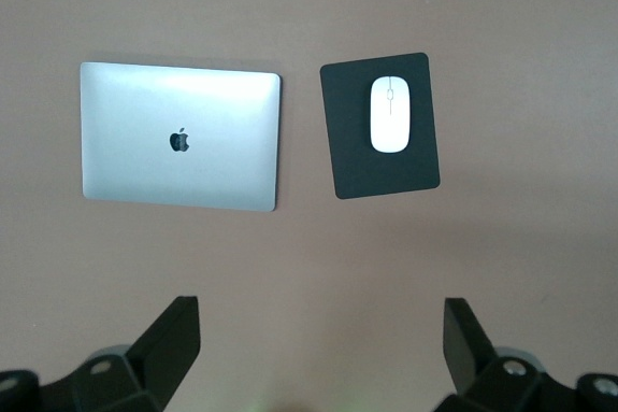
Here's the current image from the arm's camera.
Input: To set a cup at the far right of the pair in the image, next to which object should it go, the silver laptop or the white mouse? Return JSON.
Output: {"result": "the white mouse"}
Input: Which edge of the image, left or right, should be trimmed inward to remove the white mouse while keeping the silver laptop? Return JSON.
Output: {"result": "right"}
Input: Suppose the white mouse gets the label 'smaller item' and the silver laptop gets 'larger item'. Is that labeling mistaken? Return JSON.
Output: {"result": "no"}
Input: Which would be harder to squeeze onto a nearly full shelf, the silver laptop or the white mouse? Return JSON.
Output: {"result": "the silver laptop"}
